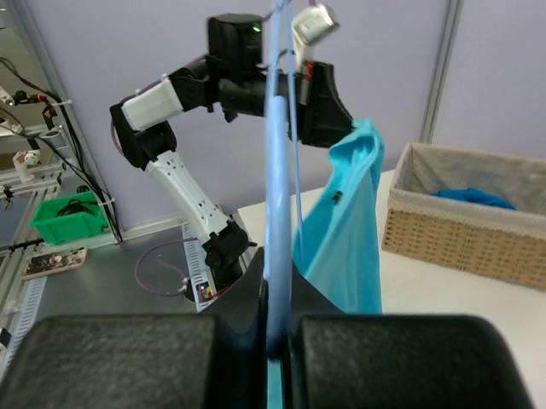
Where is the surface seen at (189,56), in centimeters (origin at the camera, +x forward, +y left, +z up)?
(76.8, 20.0, 35.1)

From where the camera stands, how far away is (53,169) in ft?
4.140

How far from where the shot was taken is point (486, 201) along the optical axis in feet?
2.574

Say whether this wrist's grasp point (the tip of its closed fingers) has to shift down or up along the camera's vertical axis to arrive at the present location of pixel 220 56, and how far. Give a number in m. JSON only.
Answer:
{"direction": "up", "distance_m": 0.210}

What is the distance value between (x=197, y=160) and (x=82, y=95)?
30.4cm

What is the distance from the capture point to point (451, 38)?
3.089ft

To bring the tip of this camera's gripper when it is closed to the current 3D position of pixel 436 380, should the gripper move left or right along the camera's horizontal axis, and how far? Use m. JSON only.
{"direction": "right", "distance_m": 0.016}

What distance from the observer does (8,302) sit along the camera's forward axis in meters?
0.755

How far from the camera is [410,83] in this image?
3.293 ft

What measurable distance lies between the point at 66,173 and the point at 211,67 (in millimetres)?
1085

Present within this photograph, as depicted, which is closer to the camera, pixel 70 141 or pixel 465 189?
pixel 70 141

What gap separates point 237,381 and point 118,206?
3.140ft

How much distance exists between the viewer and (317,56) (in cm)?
86.7

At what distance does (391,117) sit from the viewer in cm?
104.9

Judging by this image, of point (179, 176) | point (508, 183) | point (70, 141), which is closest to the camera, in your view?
point (179, 176)

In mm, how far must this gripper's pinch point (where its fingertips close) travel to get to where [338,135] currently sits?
302

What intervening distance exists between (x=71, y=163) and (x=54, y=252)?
0.848 feet

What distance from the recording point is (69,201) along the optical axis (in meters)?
0.969

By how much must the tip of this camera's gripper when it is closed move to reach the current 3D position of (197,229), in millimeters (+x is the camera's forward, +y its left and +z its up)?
(520, 156, -24)

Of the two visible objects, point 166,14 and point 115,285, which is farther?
point 115,285

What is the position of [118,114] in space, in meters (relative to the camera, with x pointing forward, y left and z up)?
(0.601, 0.287, 0.170)

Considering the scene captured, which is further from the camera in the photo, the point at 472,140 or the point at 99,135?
the point at 472,140

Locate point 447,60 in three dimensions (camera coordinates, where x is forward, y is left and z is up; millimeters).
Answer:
(974, -504, 437)

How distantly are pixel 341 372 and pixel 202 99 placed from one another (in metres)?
0.476

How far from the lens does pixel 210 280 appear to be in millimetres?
770

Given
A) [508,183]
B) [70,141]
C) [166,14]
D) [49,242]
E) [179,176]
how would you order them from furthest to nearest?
1. [49,242]
2. [508,183]
3. [70,141]
4. [166,14]
5. [179,176]

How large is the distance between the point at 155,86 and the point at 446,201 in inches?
22.78
